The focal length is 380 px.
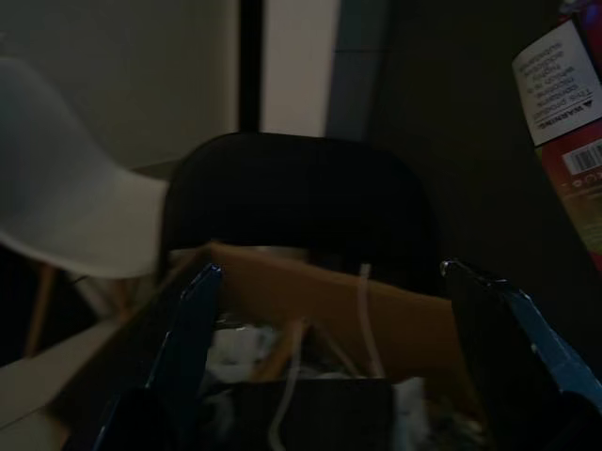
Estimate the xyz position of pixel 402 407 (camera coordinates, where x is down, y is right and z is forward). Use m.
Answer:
(0.222, 0.116, 0.463)

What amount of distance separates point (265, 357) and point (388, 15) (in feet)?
1.833

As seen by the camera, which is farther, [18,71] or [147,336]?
[18,71]

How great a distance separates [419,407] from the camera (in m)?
0.464

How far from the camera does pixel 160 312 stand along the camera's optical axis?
7.8 centimetres

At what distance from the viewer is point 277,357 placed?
50.5 centimetres

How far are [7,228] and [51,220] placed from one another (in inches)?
3.43

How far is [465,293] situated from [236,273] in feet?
1.637

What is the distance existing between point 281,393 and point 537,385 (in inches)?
14.74

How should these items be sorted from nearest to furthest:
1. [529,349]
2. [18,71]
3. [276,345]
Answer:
[529,349] → [276,345] → [18,71]

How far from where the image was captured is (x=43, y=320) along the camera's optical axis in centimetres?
108.1

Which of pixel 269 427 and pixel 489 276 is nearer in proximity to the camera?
pixel 489 276

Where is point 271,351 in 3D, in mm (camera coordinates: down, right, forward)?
(174, -47, 521)

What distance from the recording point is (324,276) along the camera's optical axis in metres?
0.534

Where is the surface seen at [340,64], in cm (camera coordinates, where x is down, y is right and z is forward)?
(-24.6, 5.4, 58.8)

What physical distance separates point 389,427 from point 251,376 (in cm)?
22.2

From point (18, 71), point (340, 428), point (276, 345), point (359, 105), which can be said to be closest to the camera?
point (340, 428)

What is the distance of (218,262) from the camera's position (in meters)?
0.572

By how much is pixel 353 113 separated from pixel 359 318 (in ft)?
1.138

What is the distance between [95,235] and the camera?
2.819ft

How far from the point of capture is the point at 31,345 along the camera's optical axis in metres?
0.997

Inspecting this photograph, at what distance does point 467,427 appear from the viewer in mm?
510

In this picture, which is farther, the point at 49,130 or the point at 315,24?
the point at 49,130
